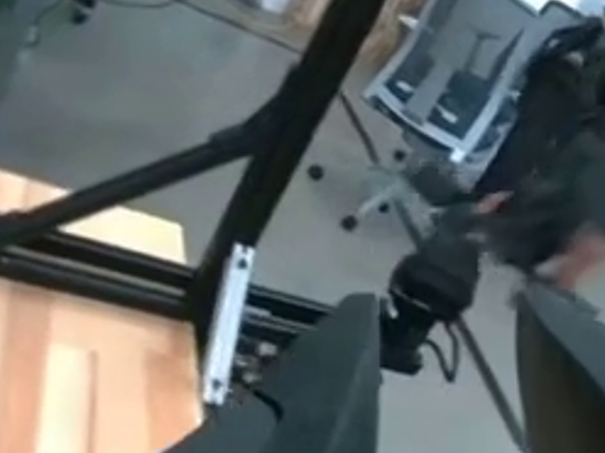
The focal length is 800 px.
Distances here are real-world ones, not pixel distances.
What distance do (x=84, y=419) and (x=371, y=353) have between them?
2.101 ft

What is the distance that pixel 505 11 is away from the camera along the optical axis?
10.554 ft

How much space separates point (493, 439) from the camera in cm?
264.7

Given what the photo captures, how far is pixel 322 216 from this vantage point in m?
3.517

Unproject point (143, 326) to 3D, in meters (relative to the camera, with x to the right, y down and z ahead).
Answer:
(-0.156, 0.100, 0.819)

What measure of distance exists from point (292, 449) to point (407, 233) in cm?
376.5

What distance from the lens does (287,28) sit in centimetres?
594.6

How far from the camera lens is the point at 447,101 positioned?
338.0 centimetres

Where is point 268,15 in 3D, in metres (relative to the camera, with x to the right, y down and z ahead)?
(-0.242, -1.584, 5.953)

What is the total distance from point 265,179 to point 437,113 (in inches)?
108.13

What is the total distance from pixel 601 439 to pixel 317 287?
292.3cm

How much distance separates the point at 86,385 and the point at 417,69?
2.868m

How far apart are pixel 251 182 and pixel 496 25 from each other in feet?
8.976

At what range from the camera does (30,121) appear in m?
3.038

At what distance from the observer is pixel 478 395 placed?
2842 millimetres

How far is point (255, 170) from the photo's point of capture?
30.27 inches

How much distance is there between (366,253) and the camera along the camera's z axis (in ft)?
11.166

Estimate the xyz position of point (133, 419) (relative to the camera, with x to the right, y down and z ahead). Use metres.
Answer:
(-0.143, 0.166, 0.708)
